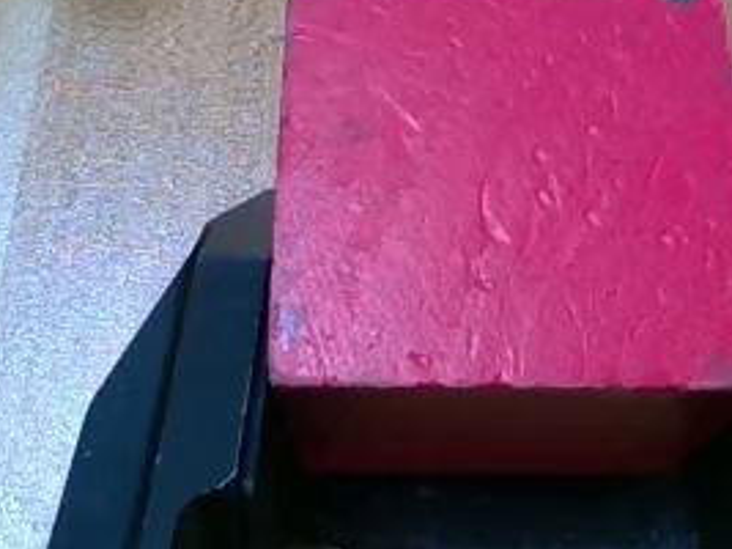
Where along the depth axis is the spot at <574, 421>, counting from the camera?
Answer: 9.3cm
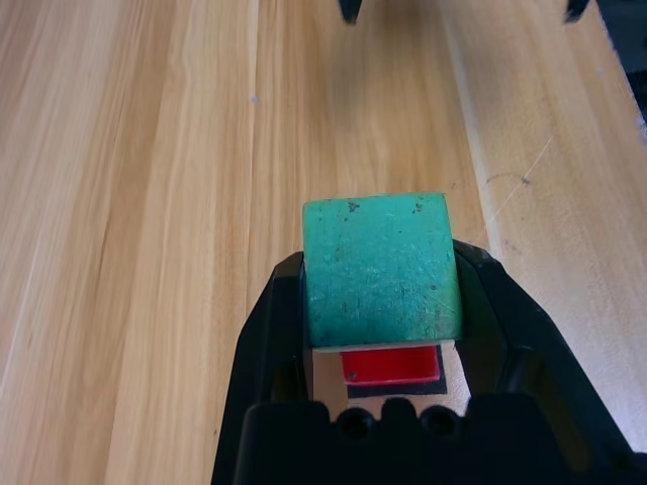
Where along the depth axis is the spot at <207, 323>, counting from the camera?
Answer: 23.4cm
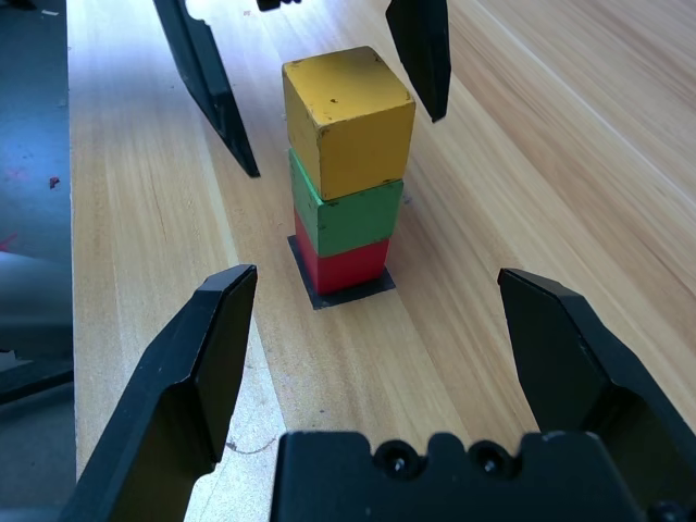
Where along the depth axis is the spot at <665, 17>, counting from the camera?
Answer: 44.1cm
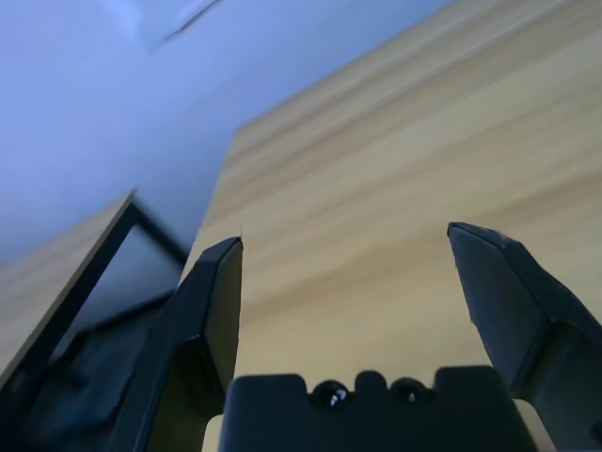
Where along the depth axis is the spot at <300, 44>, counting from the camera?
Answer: 103.7cm
